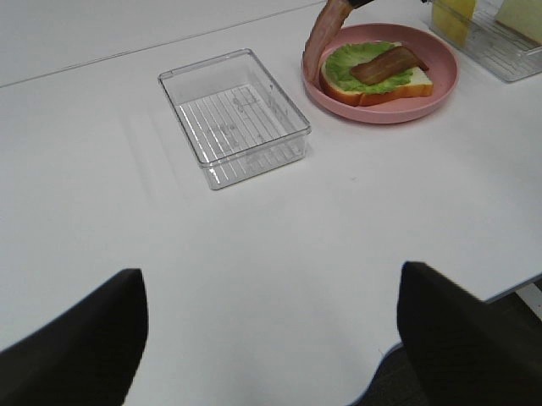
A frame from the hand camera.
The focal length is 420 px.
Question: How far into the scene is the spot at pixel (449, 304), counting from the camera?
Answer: 9.2 cm

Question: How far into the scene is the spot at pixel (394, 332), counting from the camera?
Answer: 35.8 cm

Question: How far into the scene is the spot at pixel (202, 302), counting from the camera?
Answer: 38.5 cm

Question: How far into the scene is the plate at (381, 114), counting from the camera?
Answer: 51.5 cm

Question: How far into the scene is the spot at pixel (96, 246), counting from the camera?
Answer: 43.2 cm

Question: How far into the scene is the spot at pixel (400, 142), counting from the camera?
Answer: 51.2 cm

